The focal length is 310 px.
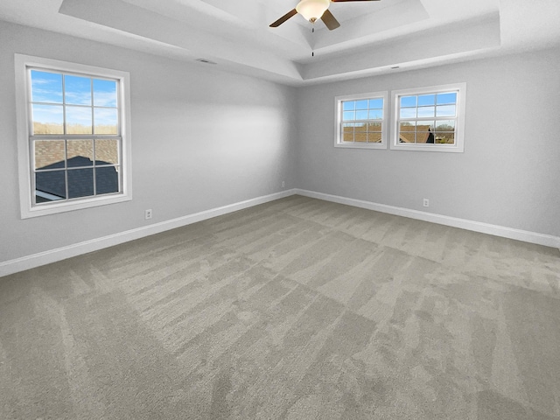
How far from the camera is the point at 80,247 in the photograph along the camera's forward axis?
3.73 metres

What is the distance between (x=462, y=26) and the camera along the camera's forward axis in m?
3.97

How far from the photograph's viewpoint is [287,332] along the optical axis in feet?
7.58

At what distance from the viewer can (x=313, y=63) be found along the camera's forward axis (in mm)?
5797

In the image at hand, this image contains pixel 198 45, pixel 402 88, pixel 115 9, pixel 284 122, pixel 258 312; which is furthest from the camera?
pixel 284 122

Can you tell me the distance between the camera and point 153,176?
176 inches

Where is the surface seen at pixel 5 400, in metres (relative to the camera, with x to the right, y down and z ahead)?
(-1.47, 1.02, 1.67)

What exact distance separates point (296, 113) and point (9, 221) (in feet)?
17.7

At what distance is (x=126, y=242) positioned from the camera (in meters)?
4.16

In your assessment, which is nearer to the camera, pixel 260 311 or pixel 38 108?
pixel 260 311

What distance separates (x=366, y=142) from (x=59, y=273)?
17.2ft

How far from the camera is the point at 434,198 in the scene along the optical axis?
5.18m

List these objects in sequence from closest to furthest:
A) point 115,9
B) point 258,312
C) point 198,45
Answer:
point 258,312 → point 115,9 → point 198,45

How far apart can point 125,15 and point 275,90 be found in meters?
3.41

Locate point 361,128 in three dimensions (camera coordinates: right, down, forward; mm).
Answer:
(1600, -1600, 6094)

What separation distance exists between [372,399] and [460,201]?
4114 millimetres

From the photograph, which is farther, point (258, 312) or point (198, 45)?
point (198, 45)

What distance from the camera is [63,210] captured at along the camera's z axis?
3.55 metres

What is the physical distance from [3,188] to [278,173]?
181 inches

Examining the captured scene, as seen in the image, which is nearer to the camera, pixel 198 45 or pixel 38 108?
pixel 38 108

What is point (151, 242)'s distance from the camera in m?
4.16

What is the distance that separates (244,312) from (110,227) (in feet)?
8.22

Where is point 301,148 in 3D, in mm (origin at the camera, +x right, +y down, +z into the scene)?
(485, -1395, 7047)
